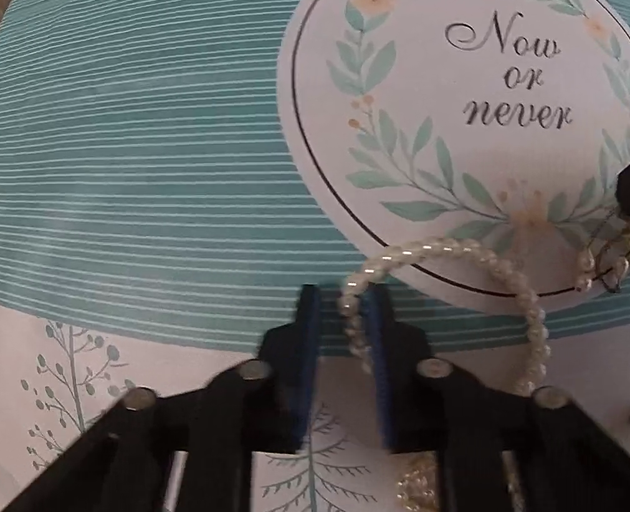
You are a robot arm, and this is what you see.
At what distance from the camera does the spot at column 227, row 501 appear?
Its depth is about 5.3 cm.
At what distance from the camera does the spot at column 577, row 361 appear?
Its depth is about 12.2 cm.
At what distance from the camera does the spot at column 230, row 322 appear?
Its depth is about 13.7 cm.
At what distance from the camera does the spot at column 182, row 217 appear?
Its depth is about 14.3 cm.
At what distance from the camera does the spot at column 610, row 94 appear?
Its depth is about 13.2 cm.
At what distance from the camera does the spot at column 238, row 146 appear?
Its depth is about 14.5 cm.
